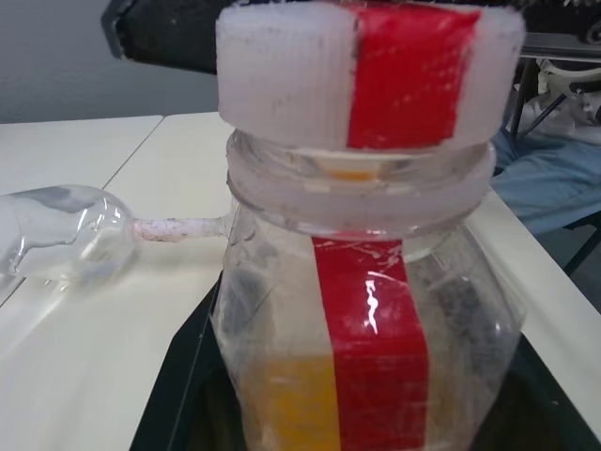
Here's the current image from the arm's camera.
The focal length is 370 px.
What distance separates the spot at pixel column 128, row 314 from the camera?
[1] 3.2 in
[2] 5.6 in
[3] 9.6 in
3
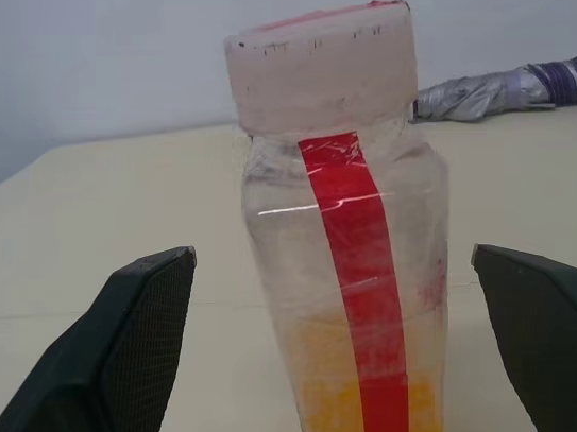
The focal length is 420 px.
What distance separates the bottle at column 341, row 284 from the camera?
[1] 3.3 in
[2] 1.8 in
1
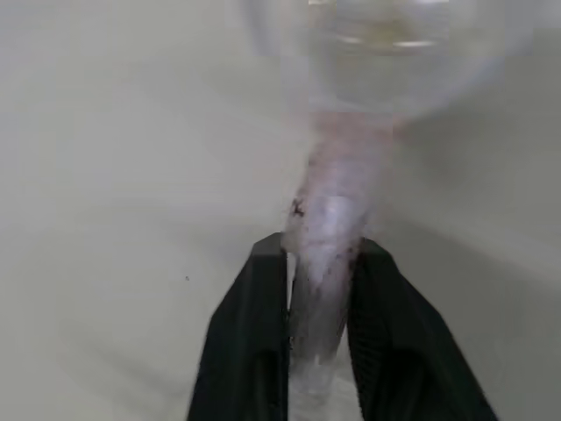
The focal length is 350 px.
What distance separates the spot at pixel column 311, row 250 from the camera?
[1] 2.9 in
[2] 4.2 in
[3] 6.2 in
1
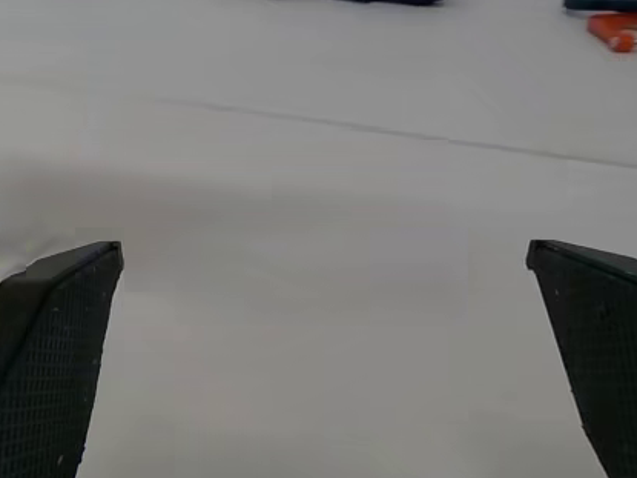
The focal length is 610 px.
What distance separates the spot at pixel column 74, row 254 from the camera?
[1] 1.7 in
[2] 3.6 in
2
